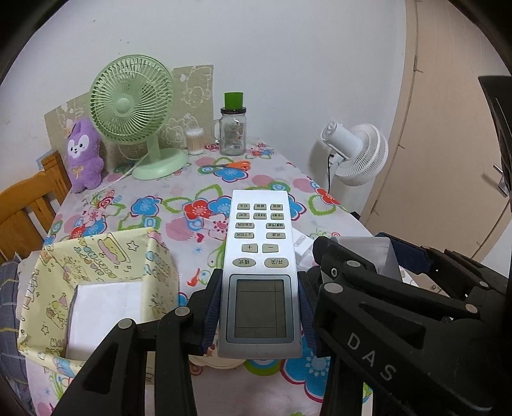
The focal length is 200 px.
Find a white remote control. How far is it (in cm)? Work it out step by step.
Pixel: (260, 256)
Edges: (222, 275), (296, 274)
Apparent size = sqrt((296 - 222)**2 + (275 - 274)**2) = 74 px
Actual size ~ 4.3 cm
Distance = focal length * actual size / apparent size = 200 * 4.3 / 74 = 11.6 cm
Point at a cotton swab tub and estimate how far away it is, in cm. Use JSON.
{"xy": [194, 140], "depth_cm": 53.0}
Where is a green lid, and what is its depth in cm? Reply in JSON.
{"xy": [233, 100], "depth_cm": 44.8}
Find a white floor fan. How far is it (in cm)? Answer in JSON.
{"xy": [355, 153], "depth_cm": 67.6}
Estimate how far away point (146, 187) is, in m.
0.42
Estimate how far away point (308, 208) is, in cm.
38.2
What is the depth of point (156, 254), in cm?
17.5
